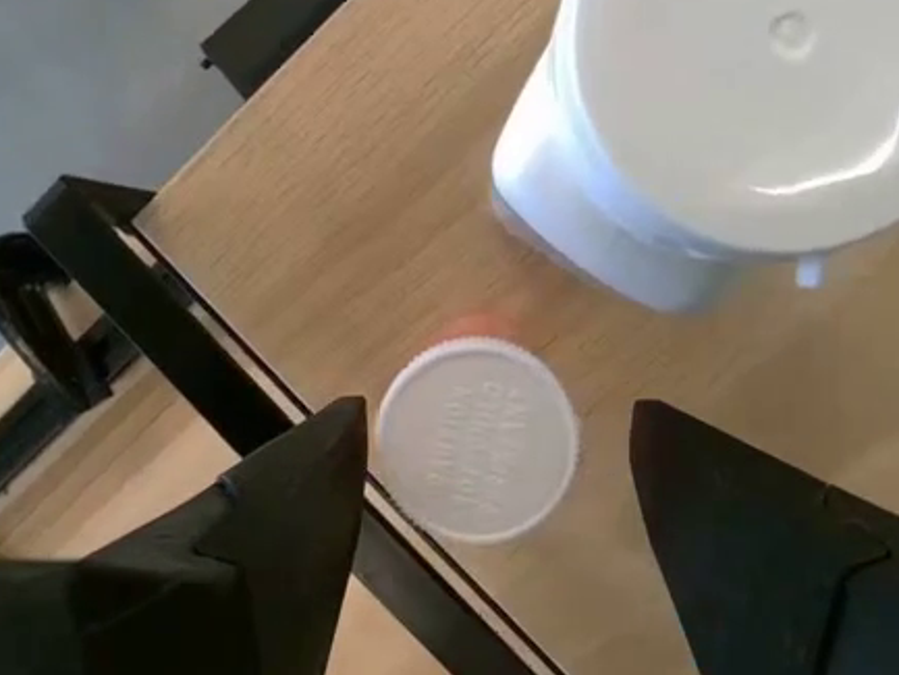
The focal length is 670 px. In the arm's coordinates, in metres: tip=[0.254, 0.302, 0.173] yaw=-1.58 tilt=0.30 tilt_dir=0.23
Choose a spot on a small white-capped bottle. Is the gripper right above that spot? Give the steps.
Small white-capped bottle: pixel (478, 441)
Going straight down, the gripper lands at: (513, 432)
Offset right in the picture ≈ -0.005 m
Offset up in the picture ≈ 0.001 m
Picture right, in the arm's axes = (cos(yaw), sin(yaw)) = (cos(-1.58), sin(-1.58)) = (-0.009, -1.000)
Picture up, in the arm's axes = (-sin(yaw), cos(yaw)) = (1.000, -0.009)
Move = offset right × picture right + offset up × picture up = -0.005 × (-0.009, -1.000) + 0.001 × (1.000, -0.009) = (0.001, 0.005) m
New position = tip + move = (0.254, 0.302) + (0.001, 0.005) = (0.255, 0.307) m
Distance to move = √(0.001² + 0.005²) = 0.005 m
Lined up (within 0.02 m)? 0.005 < 0.02, so yes
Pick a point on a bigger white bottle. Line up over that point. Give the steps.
Bigger white bottle: pixel (758, 113)
Going straight down, the gripper lands at: (513, 432)
Offset right in the picture ≈ 0.021 m
Offset up in the picture ≈ 0.039 m
Picture right, in the arm's axes = (cos(yaw), sin(yaw)) = (cos(-1.58), sin(-1.58)) = (-0.009, -1.000)
Picture up, in the arm's axes = (-sin(yaw), cos(yaw)) = (1.000, -0.009)
Move = offset right × picture right + offset up × picture up = 0.021 × (-0.009, -1.000) + 0.039 × (1.000, -0.009) = (0.039, -0.021) m
New position = tip + move = (0.254, 0.302) + (0.039, -0.021) = (0.293, 0.281) m
Distance to move = √(0.039² + (-0.021)²) = 0.044 m
Lined up already (within 0.02 m)? 0.044 ≥ 0.02, so no
